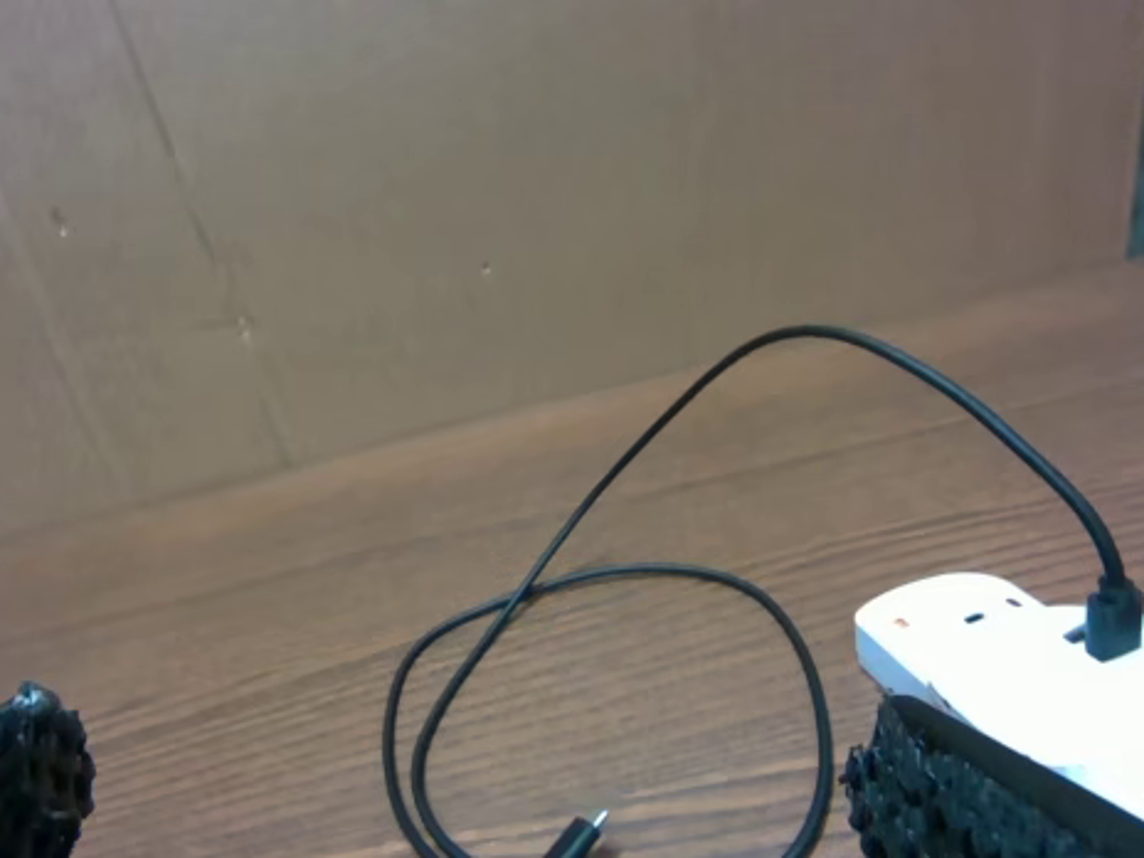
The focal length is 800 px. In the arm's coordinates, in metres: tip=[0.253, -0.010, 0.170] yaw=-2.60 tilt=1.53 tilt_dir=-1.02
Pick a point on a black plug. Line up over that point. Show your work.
Black plug: pixel (1113, 637)
Where the gripper would land: below the image
Gap right in the image ~ 0.156 m
Gap up in the image ~ 0.112 m
Image right, in the arm's axes = (cos(yaw), sin(yaw)) = (cos(-2.60), sin(-2.60)) = (-0.857, -0.516)
Image up, in the arm's axes = (-sin(yaw), cos(yaw)) = (0.516, -0.857)
Move = gap right * image right + gap up * image up = 0.156 * (-0.857, -0.516) + 0.112 * (0.516, -0.857) = (-0.076, -0.176) m
Target = tip + move = (0.253, -0.010) + (-0.076, -0.176) = (0.177, -0.186) m
Length of the move = sqrt((-0.076)**2 + (-0.176)**2) = 0.192 m
Lined up already (within 0.02 m)? 0.192 >= 0.02, so no
